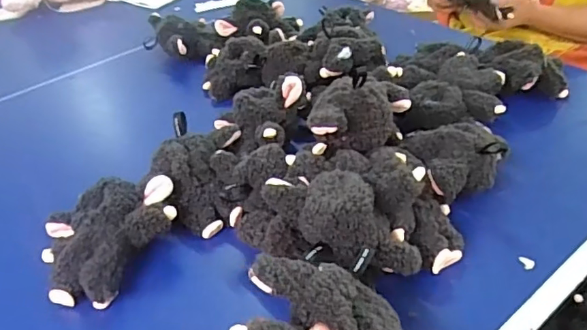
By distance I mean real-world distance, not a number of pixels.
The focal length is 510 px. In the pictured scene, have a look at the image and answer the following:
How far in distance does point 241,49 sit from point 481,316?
485mm

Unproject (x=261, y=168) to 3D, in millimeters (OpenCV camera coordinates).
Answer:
(-30, 3, 484)

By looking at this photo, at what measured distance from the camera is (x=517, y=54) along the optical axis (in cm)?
64.0

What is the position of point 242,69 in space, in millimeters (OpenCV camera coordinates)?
(-70, -131, 712)

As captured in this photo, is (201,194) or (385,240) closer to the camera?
(385,240)

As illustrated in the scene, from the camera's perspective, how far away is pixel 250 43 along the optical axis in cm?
73.6

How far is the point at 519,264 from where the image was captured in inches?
18.04

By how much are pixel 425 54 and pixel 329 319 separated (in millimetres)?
458

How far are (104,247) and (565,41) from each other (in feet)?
3.036

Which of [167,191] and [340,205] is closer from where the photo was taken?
[340,205]

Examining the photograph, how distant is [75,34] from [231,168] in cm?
71.3

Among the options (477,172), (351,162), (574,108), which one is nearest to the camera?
(351,162)

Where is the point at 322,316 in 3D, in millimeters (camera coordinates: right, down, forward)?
(18, 93, 316)

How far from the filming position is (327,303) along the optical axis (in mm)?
318

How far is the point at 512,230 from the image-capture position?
0.488 m

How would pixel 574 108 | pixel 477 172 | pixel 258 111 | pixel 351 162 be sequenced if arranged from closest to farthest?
pixel 351 162 < pixel 477 172 < pixel 258 111 < pixel 574 108

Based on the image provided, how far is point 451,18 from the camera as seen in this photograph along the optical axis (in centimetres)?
113.7

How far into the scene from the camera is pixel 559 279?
44.0 cm

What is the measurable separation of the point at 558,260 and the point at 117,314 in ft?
1.302

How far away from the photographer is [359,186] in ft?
1.343

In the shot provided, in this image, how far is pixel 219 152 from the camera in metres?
0.535

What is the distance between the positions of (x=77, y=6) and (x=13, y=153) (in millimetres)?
481

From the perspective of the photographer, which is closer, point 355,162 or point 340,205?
point 340,205
